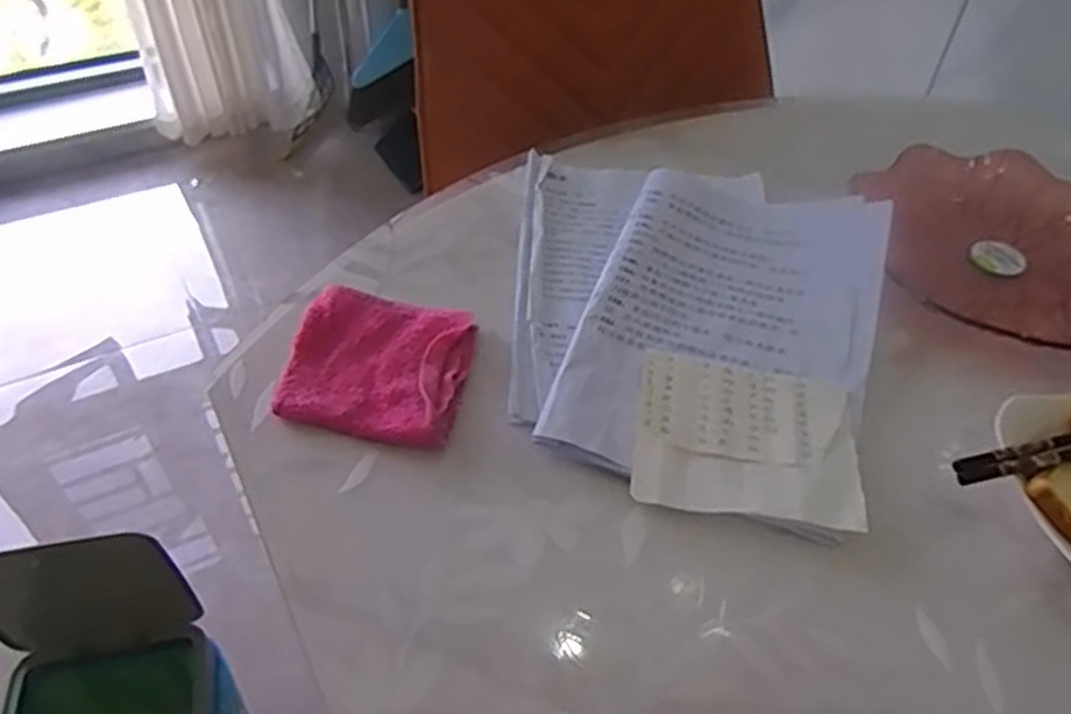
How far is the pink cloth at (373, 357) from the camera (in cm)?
51.7
